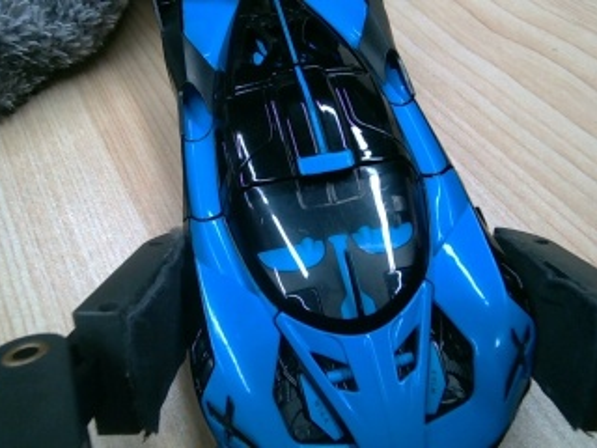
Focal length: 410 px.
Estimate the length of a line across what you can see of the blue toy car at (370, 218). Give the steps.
Real span ~ 5.6 cm
Opposite edges: (188, 236), (474, 209)
Span in the image = sqrt((474 - 188)**2 + (236 - 209)**2) = 287 px
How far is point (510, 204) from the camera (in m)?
0.120
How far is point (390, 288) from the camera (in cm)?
7.2
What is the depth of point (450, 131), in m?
0.133
